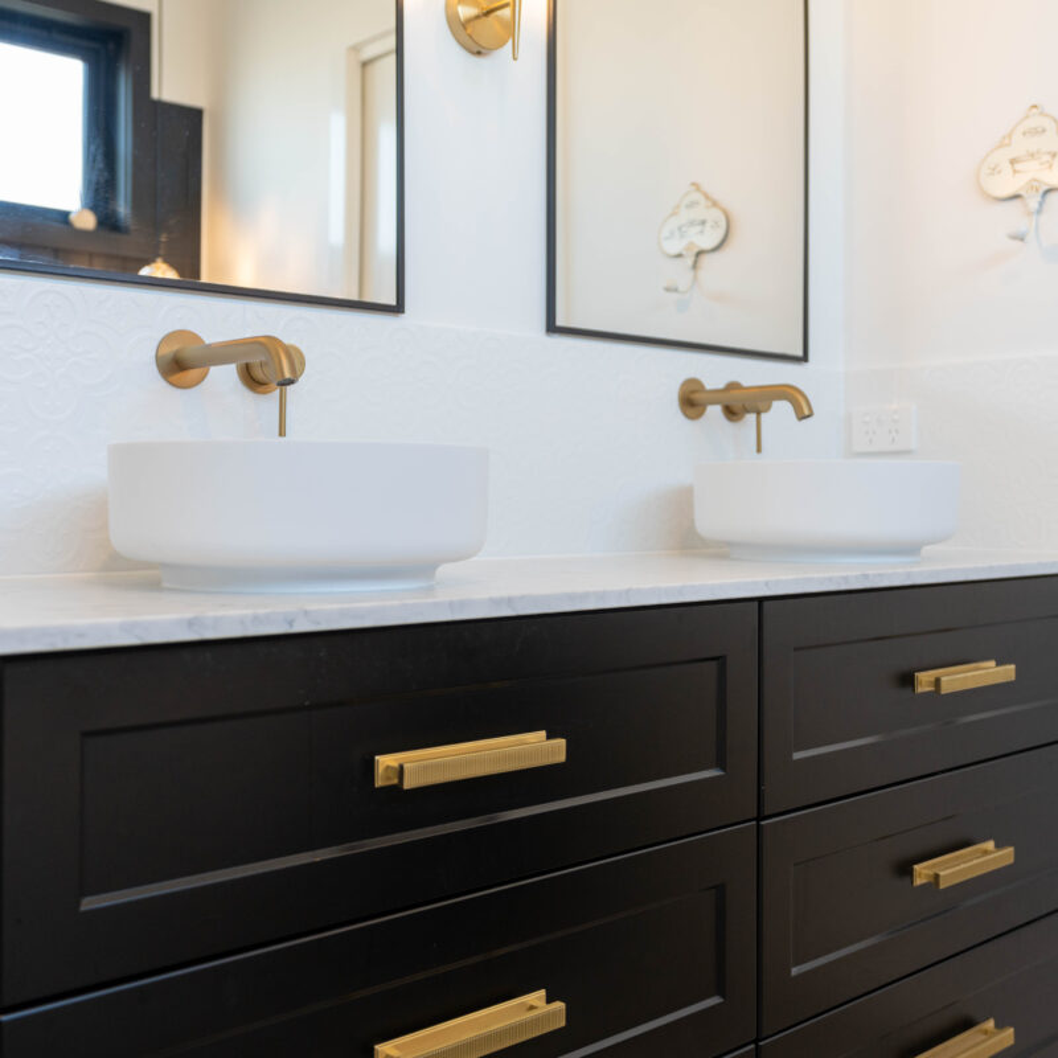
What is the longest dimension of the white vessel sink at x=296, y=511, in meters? I make the white vessel sink at x=296, y=511 about 0.36 m.
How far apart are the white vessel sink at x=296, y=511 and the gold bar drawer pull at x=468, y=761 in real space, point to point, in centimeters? It comes to 29 cm.
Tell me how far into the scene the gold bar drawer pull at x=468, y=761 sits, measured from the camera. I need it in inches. 64 in or so.
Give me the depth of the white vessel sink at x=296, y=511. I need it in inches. Estimated at 65 in.
